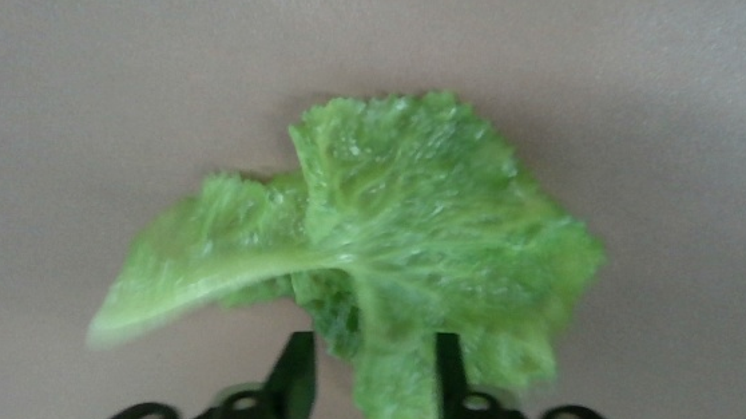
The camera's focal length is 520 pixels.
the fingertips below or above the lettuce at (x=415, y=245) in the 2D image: Below.
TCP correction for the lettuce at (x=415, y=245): 1 cm right, then 4 cm up.
